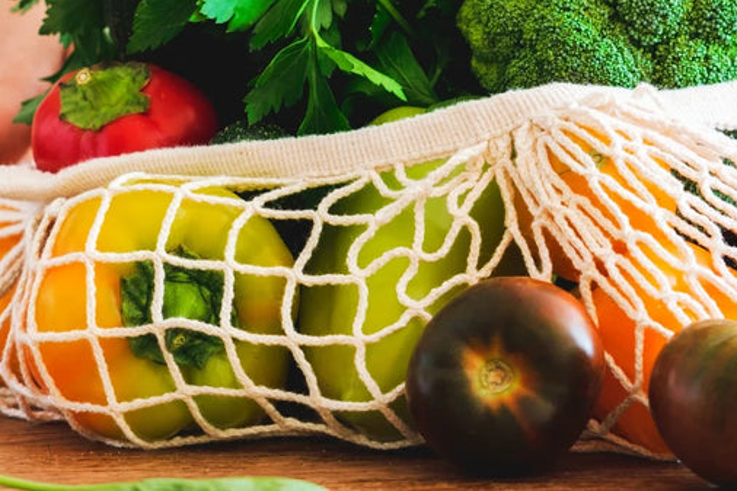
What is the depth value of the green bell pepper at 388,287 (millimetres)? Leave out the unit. 723
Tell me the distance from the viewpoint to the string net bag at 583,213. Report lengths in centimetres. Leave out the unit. 72.3
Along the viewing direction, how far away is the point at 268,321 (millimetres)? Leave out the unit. 730
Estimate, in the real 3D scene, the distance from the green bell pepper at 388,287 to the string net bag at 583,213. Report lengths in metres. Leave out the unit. 0.061
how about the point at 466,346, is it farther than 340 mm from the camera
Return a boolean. True
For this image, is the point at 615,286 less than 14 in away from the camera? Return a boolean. False
